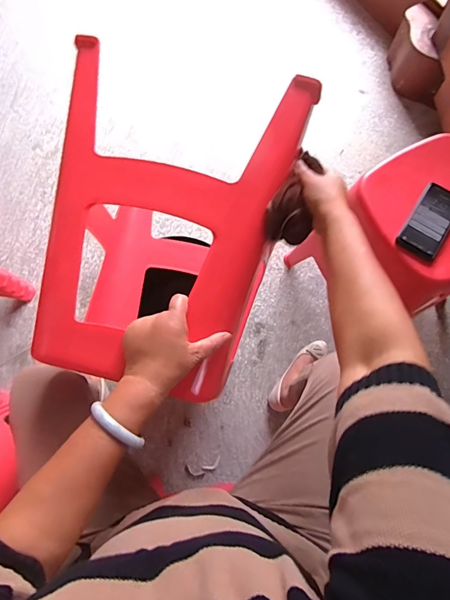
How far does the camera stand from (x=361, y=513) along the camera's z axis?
0.774 feet

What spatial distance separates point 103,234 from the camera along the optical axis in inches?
31.79

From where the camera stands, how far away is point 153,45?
1.523 meters

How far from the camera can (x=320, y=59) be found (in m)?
1.448

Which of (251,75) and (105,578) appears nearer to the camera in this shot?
(105,578)

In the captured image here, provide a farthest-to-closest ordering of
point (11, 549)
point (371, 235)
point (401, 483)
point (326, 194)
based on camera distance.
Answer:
point (371, 235)
point (326, 194)
point (11, 549)
point (401, 483)

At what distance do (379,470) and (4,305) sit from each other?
1220mm

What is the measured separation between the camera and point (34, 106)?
1381 mm

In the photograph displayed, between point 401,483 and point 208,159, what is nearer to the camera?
point 401,483

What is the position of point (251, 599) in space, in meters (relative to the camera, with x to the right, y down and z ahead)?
(0.016, 0.188, 0.238)

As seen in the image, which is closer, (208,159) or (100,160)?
(100,160)

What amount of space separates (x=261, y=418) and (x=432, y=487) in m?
0.873

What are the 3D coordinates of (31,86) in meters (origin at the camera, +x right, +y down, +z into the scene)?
(-0.709, -0.785, 1.391)

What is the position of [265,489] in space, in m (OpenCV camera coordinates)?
(0.058, 0.274, 0.546)

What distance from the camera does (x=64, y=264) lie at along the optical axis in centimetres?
53.2

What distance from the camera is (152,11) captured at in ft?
5.065

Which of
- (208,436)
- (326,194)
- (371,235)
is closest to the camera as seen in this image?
(326,194)

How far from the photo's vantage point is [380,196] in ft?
2.538

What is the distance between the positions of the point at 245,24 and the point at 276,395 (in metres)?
1.489

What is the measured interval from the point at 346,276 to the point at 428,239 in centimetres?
39.1

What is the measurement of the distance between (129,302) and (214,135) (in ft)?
2.812

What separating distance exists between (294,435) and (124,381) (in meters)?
0.301

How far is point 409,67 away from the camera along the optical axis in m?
1.306
